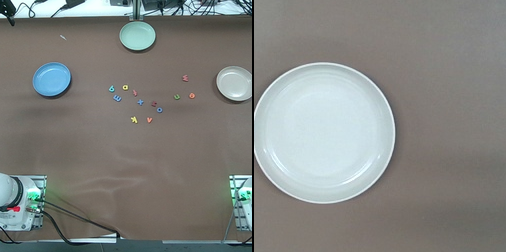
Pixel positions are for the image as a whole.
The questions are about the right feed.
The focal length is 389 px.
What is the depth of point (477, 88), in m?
0.546
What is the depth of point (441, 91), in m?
0.546
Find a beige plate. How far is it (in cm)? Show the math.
Location: (324, 132)
Endpoints: (323, 63), (323, 203)
Size in pixels = 203 - 63 = 140 px
Physical size ≈ 19.9 cm
Distance from the camera = focal length * physical size / size in pixels = 389 * 19.9 / 140 = 55.3 cm
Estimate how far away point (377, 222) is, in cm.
58.9
